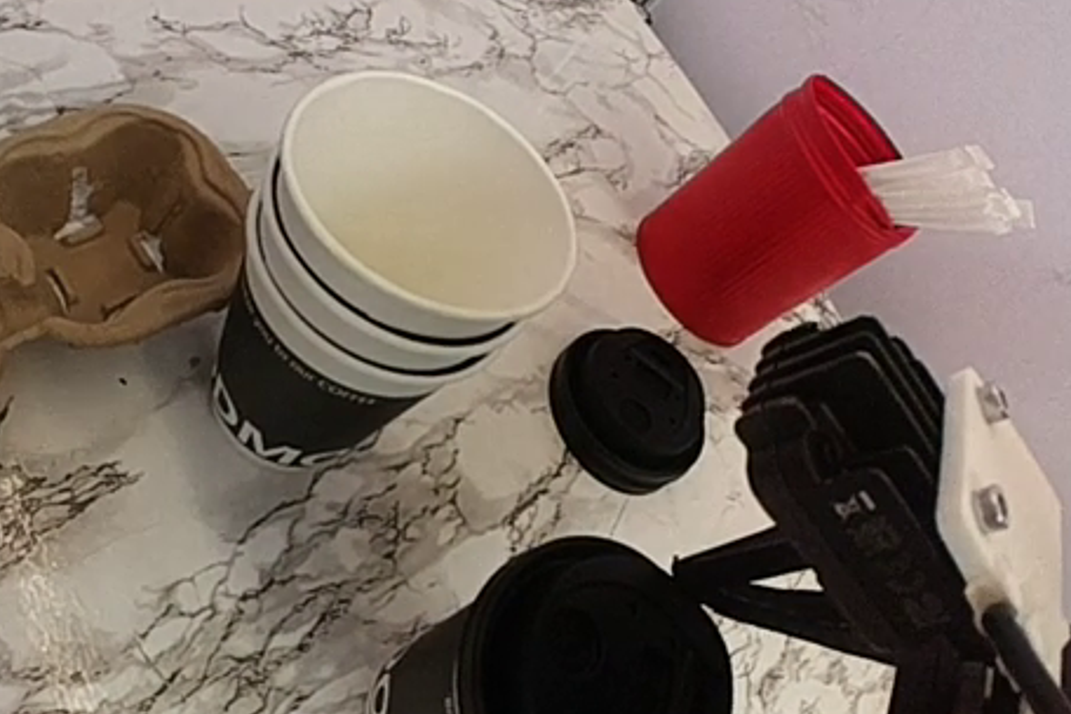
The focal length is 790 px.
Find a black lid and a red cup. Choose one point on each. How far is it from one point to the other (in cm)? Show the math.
Black lid: at (623, 388), depth ~ 38.9 cm
Red cup: at (780, 217), depth ~ 39.6 cm
Gap across the image ~ 13.6 cm
Depth gap = 39.6 - 38.9 = 0.7 cm
Total distance = sqrt(gap across the image**2 + depth gap**2) = sqrt(13.6**2 + 0.7**2) = 13.6 cm
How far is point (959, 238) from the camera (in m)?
0.554
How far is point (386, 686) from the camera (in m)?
0.266
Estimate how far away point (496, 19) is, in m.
0.512
